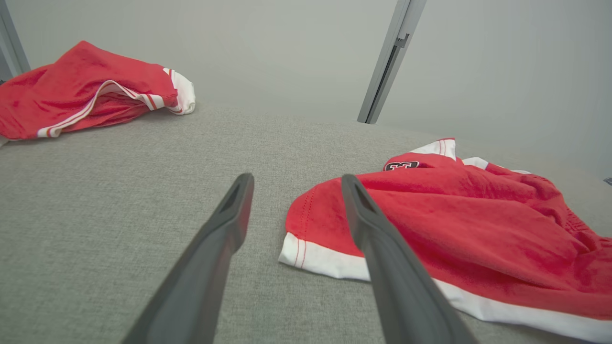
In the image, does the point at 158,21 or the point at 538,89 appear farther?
the point at 538,89

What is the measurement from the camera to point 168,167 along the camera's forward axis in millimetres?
236

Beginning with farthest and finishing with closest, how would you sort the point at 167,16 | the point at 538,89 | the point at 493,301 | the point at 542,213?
the point at 538,89
the point at 167,16
the point at 542,213
the point at 493,301

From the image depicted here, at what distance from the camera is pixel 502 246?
0.613 feet

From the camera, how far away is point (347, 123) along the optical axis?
0.407 metres

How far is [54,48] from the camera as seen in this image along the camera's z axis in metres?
0.594

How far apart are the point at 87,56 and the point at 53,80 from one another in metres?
0.052

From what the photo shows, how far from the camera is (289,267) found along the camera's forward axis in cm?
17.5

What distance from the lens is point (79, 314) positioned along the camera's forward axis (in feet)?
0.428

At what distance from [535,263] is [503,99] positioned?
72.0cm

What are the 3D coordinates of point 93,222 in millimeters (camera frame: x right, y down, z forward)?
(-165, 44, 176)

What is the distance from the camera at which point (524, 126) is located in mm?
745

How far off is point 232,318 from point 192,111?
0.300 m

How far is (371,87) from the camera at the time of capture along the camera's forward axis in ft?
2.227

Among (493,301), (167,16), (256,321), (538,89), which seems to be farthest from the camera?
(538,89)

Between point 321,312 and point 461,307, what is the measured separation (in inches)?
4.29

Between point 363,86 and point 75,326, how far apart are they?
2.302 ft

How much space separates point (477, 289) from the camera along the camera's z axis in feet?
0.578

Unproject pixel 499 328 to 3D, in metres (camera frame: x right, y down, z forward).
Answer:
(0.146, 0.122, 0.167)

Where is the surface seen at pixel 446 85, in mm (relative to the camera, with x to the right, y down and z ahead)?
(413, -236, 676)

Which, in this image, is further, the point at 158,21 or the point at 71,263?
the point at 158,21

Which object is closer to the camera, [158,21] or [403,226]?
[403,226]

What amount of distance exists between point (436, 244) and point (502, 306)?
0.067 meters
